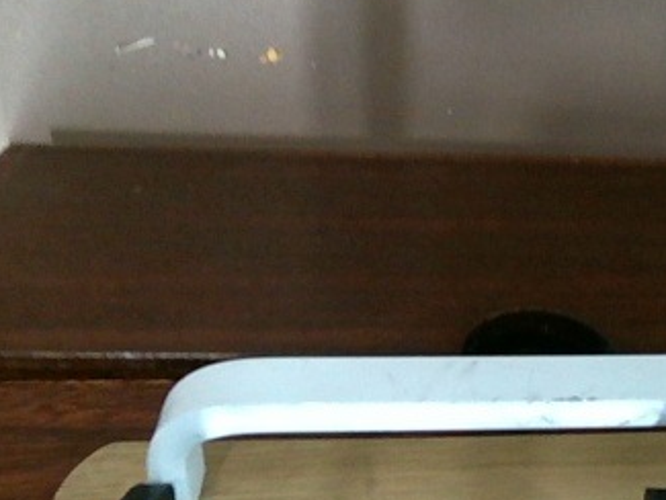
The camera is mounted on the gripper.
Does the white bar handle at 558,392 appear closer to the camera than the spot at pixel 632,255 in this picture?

Yes

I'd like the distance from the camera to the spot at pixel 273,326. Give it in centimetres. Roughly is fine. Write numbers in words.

Twenty-one centimetres

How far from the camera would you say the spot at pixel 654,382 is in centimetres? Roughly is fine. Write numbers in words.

Fourteen centimetres

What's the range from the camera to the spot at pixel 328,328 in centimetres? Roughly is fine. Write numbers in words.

Twenty-one centimetres

